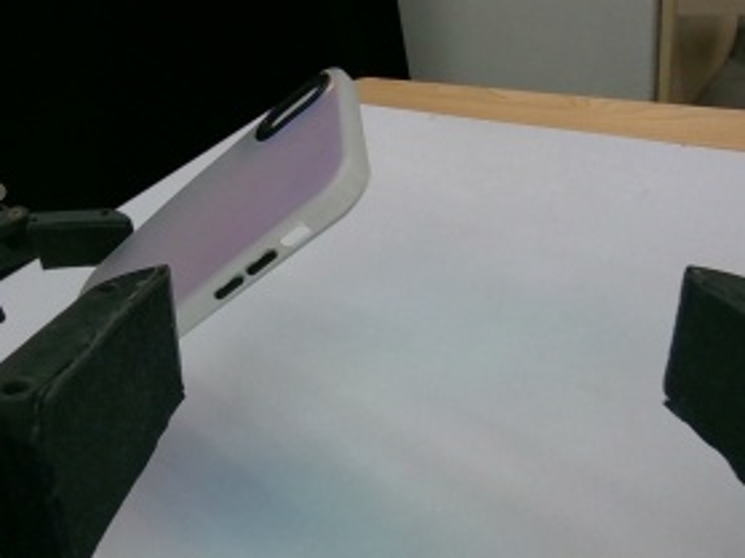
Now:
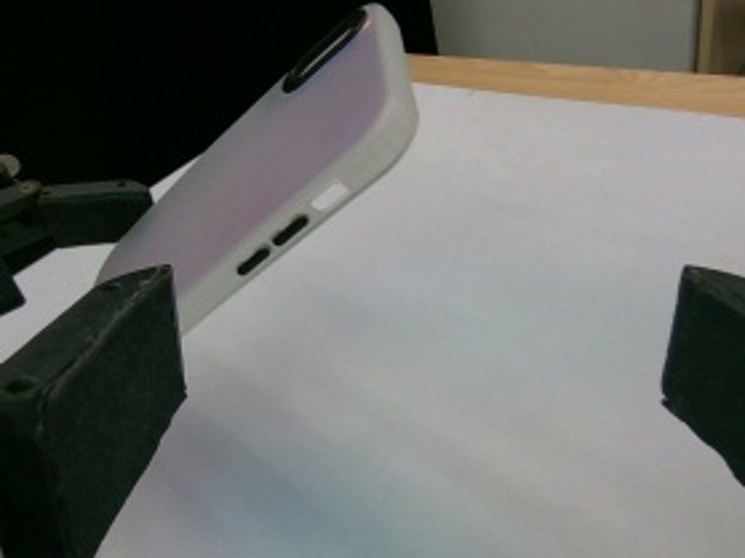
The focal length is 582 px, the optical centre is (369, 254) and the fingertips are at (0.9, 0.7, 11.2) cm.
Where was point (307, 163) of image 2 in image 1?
[276, 207]
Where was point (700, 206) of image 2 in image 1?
[640, 227]
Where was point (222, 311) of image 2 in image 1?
[204, 327]
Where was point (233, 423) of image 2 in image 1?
[216, 431]
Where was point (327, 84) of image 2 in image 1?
[294, 138]
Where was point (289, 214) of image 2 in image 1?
[261, 249]
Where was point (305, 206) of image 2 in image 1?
[275, 243]
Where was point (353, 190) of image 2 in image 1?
[315, 231]
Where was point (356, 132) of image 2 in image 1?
[317, 184]
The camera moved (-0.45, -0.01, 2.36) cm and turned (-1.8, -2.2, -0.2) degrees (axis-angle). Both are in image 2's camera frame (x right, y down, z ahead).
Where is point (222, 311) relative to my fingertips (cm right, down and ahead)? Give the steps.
In image 1: (204, 327)
Lens distortion: small
Corrected for the turn = (204, 327) rotated by (1.8, 2.2, 0.2) degrees = (228, 307)
Disparity in x = 228 − 222 = 6 px, too small to triangulate
Depth by eye ≈ 35.7 cm
Right of the camera = (x − centre x) × depth ÷ focal length = (222 − 369) × 35.7 ÷ 582 = -9.0 cm
Down from the camera = (y − centre y) × depth ÷ focal length = (311 − 254) × 35.7 ÷ 582 = 3.5 cm
From the fingertips = (right, down, depth) − fingertips = (-9.0, 3.5, 35.7) − (0.9, 0.7, 11.2) = (-9.9, 2.8, 24.5) cm
Would the fingertips close on that exact spot? no
